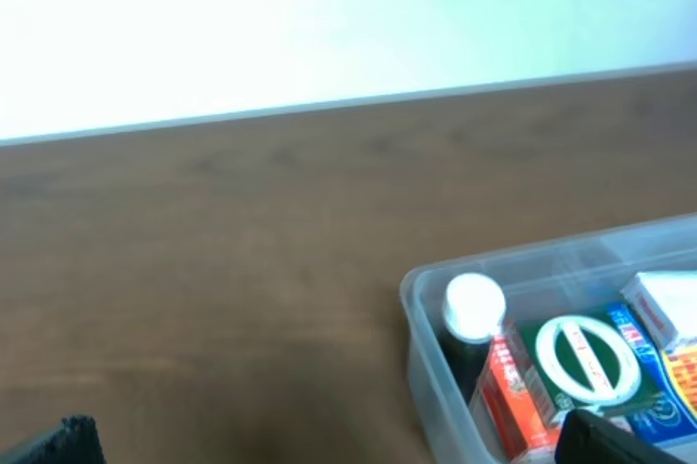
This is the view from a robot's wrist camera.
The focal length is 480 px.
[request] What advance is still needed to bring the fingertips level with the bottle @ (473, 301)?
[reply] 145 mm
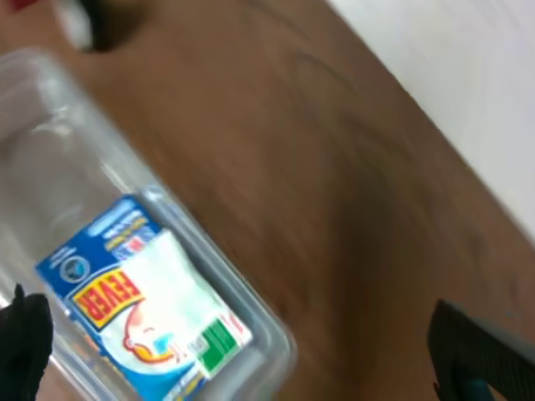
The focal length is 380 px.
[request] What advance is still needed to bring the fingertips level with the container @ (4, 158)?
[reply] 253 mm
